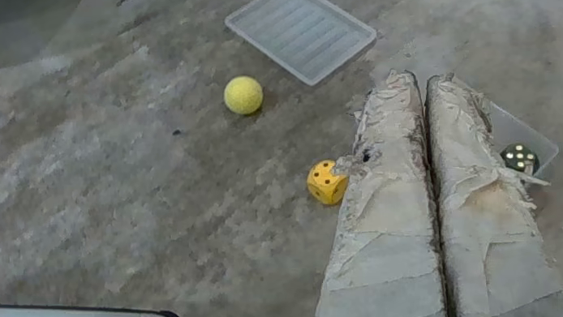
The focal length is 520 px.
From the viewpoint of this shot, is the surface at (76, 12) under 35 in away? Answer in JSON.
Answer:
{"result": false}
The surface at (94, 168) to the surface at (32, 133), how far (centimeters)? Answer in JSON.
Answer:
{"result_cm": 15.9}
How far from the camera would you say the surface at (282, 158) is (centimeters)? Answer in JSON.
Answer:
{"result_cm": 88.7}
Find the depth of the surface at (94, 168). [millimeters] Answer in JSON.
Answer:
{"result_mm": 951}
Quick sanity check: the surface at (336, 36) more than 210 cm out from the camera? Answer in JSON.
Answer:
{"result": false}
